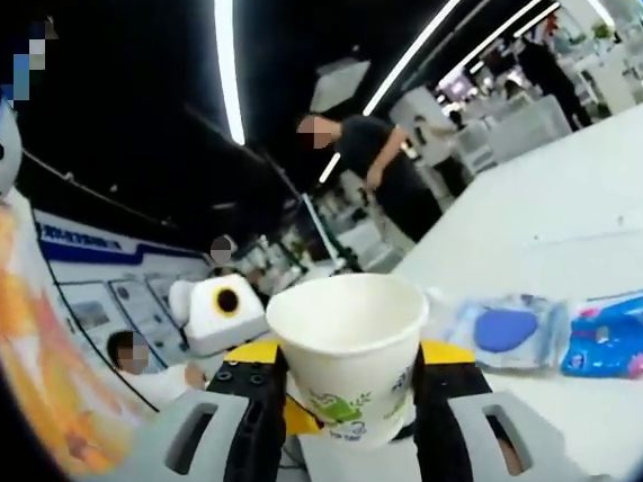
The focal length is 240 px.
Operator: I'm trying to figure out if the spot at pixel x=451, y=43 or the spot at pixel x=465, y=133 is closer to the camera. Which?
Robot: The spot at pixel x=465, y=133 is nearer.
Operator: please estimate depth for the spot at pixel x=347, y=437
(Unit: m)
Robot: 0.086 meters from the camera.
Operator: i need the depth for the spot at pixel x=432, y=175
(Unit: m)
Robot: The depth is 3.965 meters.
Operator: Looking at this photo, would you say the spot at pixel x=523, y=216 is nearer to the camera than the spot at pixel x=539, y=225?
Robot: No.
Operator: Estimate the distance from the camera to the spot at pixel x=520, y=369. (Unit: m)
Robot: That's 0.180 meters.
